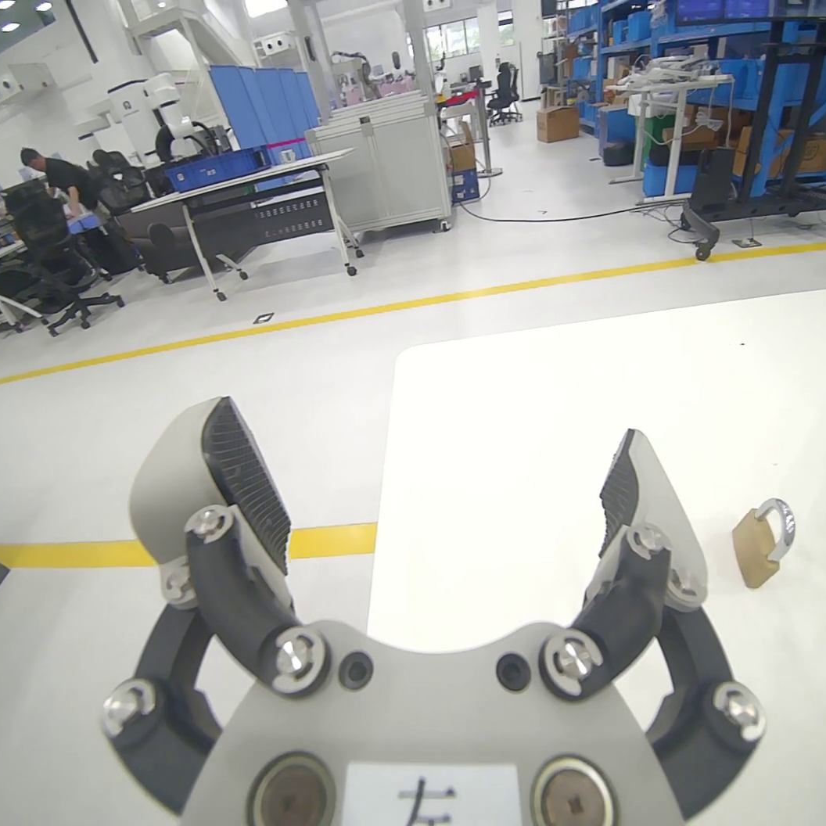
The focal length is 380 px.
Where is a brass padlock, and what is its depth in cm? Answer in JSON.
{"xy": [757, 554], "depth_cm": 23.7}
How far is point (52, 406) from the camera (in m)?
2.211
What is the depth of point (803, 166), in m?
2.226
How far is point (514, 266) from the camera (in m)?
2.372
